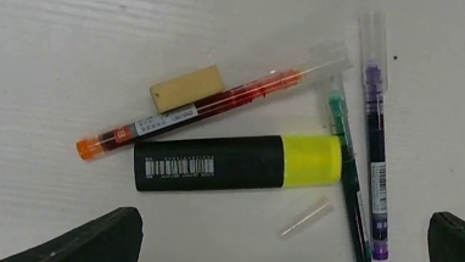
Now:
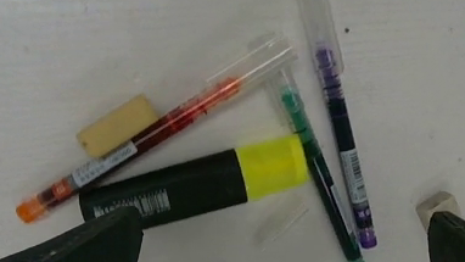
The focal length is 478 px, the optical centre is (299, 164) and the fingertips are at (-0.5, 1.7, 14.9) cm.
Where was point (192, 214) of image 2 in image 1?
[231, 187]
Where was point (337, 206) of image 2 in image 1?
[359, 212]
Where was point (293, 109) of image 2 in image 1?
[338, 113]
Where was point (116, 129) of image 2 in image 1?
[186, 90]
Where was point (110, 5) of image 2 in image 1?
out of view
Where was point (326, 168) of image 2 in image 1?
[356, 174]
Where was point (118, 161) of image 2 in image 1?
[179, 120]
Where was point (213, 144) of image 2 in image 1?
[262, 128]
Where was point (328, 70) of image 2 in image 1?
[373, 85]
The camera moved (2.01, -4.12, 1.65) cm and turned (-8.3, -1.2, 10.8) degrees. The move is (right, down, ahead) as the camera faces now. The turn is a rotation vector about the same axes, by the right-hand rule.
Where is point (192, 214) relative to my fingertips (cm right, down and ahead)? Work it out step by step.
Same point in image 1: (231, 187)
Lens distortion: small
With the camera's turn undone = (231, 187) rotated by (8.3, 1.2, -10.8) degrees = (240, 129)
Shift in y = 129 - 214 = -85 px
Pixels from centre = 129 - 164 = -35 px
Depth = (focal length * move down - pixels from centre * move ahead) / shift = (478 * (-4.12) - (-35) * 1.65) / (-85) = (-1969.36 - (-57.75)) / (-85) = -1911.61 / (-85) = 22.5 cm
Right of the camera = (x - centre x) * depth / focal length = (192 - 299) * 22.5 / 478 = -5.0 cm
Down from the camera = (y - centre y) * depth / focal length = (214 - 164) * 22.5 / 478 = 2.4 cm
From the fingertips = (right, down, depth) - fingertips = (-5.0, 2.4, 22.5) - (-0.5, 1.7, 14.9) = (-4.5, 0.7, 7.6) cm
Between the fingers? no
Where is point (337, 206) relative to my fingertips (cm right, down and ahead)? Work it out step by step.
Same point in image 1: (359, 212)
Lens distortion: small
With the camera's turn undone = (359, 212) rotated by (8.3, 1.2, -10.8) degrees = (370, 130)
Shift in y = 130 - 206 = -76 px
Pixels from centre = 130 - 164 = -34 px
Depth = (focal length * move down - pixels from centre * move ahead) / shift = (478 * (-4.12) - (-34) * 1.65) / (-76) = (-1969.36 - (-56.1)) / (-76) = -1913.26 / (-76) = 25.2 cm
Right of the camera = (x - centre x) * depth / focal length = (337 - 299) * 25.2 / 478 = 2.0 cm
Down from the camera = (y - centre y) * depth / focal length = (206 - 164) * 25.2 / 478 = 2.2 cm
From the fingertips = (right, down, depth) - fingertips = (2.0, 2.2, 25.2) - (-0.5, 1.7, 14.9) = (2.5, 0.5, 10.3) cm
Between the fingers? no
